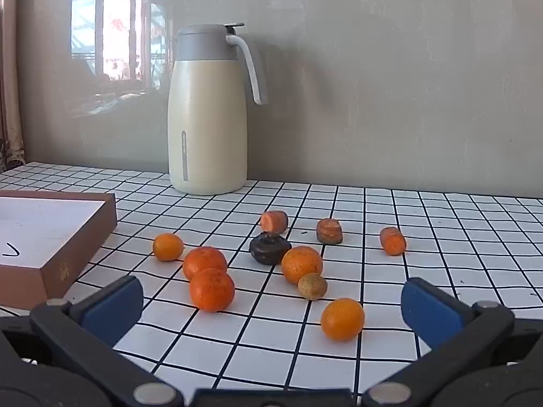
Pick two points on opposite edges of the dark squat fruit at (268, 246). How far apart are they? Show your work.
Actual span ≈ 3.7 cm
Opposite edges: (257, 262), (278, 234)
Span in pixels = √((278 − 257)² + (262 − 234)²) = 35 px
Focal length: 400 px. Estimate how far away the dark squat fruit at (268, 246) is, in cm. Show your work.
Depth = focal length × actual span / span in pixels = 400 × 3.7 / 35 = 42.3 cm
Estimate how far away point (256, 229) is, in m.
0.517
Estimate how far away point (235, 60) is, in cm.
61.6
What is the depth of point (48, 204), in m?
0.494
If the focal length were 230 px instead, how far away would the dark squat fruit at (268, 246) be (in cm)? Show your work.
Depth = focal length × actual span / span in pixels = 230 × 3.7 / 35 = 24.3 cm
